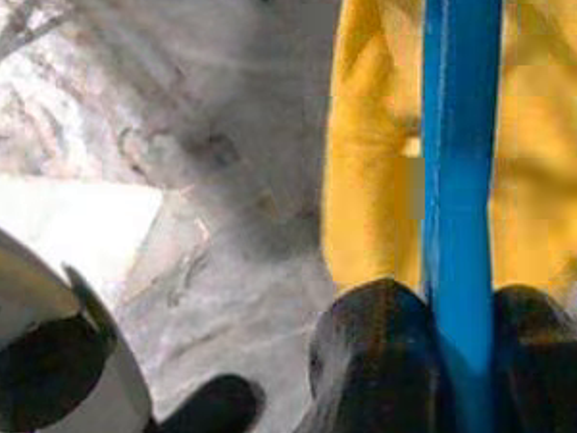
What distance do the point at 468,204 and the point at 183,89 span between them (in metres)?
0.93

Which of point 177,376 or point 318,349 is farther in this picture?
point 177,376

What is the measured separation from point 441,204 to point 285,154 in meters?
0.83

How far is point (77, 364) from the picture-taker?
1.552ft

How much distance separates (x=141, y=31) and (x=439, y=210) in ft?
3.33

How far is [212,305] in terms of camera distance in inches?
32.87

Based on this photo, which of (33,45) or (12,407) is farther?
(33,45)

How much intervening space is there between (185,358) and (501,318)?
752 mm

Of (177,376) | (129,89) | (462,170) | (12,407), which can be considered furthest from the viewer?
(129,89)

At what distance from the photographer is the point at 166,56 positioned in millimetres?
1021

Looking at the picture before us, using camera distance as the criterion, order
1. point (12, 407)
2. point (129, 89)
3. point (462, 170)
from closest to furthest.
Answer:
1. point (462, 170)
2. point (12, 407)
3. point (129, 89)

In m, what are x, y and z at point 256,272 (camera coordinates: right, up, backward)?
(-0.032, -0.061, -0.843)

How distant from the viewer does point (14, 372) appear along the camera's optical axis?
1.454ft

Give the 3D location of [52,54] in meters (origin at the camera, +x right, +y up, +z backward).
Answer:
(-0.293, 0.200, -1.064)

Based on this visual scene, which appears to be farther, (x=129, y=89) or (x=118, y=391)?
(x=129, y=89)

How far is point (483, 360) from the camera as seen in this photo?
0.08 meters

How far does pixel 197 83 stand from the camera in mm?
989

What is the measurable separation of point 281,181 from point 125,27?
32.6cm

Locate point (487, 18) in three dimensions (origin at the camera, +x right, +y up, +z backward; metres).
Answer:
(0.021, 0.021, -0.083)

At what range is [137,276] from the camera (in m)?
0.87

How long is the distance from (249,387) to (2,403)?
0.35 m

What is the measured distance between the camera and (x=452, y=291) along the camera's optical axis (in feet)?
0.26

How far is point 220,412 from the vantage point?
0.74 metres
